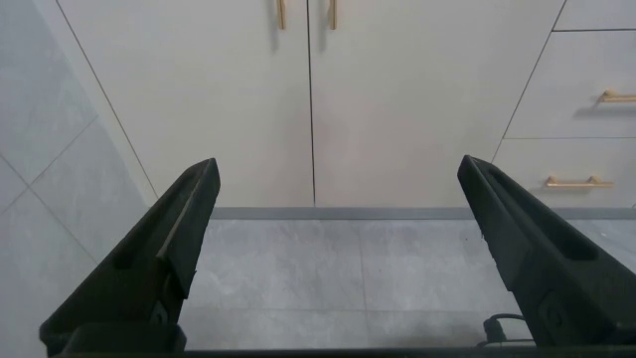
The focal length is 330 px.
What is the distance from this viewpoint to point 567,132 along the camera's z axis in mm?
724

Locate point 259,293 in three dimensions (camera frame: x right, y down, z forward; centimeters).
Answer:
(-15.6, 29.8, 84.0)

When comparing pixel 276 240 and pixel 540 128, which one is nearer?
pixel 540 128

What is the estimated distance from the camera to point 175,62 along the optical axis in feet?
1.928

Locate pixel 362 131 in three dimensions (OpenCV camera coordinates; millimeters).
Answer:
(95, -108, 705)

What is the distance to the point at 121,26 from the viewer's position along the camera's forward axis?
541 millimetres

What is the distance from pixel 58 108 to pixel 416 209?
2.906ft

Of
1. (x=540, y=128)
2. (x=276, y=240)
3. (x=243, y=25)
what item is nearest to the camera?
(x=243, y=25)

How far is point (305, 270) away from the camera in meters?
0.884

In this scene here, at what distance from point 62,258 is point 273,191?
17.92 inches

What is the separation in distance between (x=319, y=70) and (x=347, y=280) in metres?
0.551

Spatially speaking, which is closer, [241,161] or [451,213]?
[241,161]

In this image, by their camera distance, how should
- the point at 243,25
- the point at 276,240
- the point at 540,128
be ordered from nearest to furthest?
the point at 243,25 → the point at 540,128 → the point at 276,240

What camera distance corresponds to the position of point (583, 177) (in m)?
0.836

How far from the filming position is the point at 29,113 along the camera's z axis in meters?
0.497

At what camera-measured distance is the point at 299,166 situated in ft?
2.550

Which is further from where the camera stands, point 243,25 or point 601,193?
point 601,193

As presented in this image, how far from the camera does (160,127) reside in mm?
688

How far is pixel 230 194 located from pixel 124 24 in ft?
1.445

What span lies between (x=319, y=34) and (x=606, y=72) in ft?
1.876

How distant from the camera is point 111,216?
2.302 feet

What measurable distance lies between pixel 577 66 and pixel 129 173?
3.277 feet

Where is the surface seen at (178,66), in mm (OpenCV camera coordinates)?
(-263, -214, 592)
